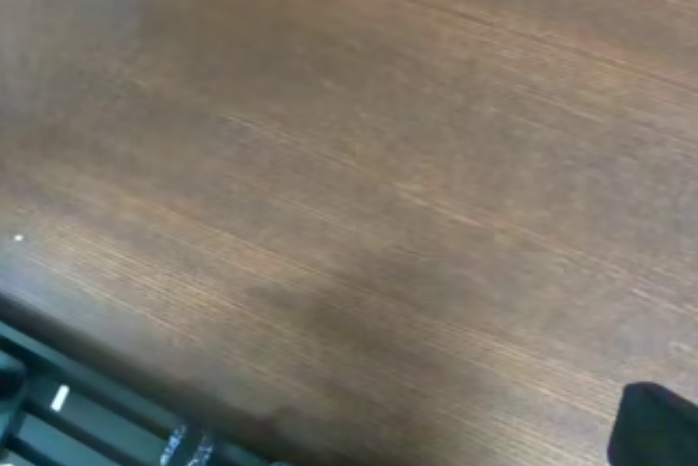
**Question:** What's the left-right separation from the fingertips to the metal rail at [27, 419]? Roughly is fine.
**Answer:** It's 13 cm to the left.

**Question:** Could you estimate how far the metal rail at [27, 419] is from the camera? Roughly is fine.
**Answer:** It's roughly 36 cm from the lens.

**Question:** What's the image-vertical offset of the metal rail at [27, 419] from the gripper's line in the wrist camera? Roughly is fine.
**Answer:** 20 cm down in the tool frame.

